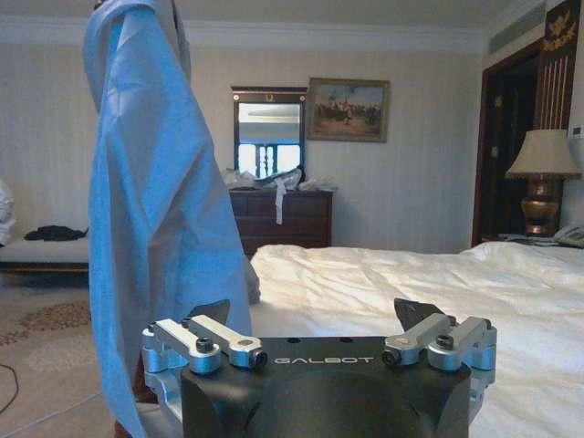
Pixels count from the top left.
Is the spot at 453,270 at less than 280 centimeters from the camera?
yes
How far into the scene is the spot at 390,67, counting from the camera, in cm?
360.2 centimeters
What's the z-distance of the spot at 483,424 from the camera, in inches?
19.6 inches
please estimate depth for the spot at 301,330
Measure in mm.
785 millimeters
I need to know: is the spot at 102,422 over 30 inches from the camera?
yes
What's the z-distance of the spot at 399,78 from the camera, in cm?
362.1 centimeters
